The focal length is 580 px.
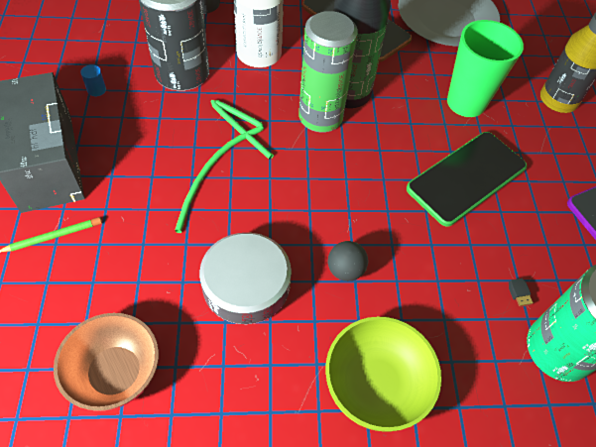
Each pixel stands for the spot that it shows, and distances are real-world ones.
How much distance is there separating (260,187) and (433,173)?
0.195 m

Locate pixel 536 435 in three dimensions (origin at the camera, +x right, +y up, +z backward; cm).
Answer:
(21.2, -18.9, -50.5)

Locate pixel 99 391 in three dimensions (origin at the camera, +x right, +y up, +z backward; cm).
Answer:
(-17.1, -14.5, -50.6)

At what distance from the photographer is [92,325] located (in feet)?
1.687

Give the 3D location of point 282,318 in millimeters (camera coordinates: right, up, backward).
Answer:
(-15, -91, -554)

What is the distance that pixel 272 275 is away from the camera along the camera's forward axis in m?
0.539

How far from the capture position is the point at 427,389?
50.5 cm

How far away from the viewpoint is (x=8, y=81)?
0.606m

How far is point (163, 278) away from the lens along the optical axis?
57.1cm

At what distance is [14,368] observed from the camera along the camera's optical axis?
517 mm

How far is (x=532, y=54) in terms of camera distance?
778 mm

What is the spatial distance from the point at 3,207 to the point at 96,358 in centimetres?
20.2

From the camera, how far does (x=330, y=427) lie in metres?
0.501

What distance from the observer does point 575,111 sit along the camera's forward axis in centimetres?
72.4

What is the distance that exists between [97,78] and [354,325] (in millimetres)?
412

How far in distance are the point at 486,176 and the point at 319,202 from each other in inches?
7.62

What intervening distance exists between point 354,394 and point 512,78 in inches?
18.73
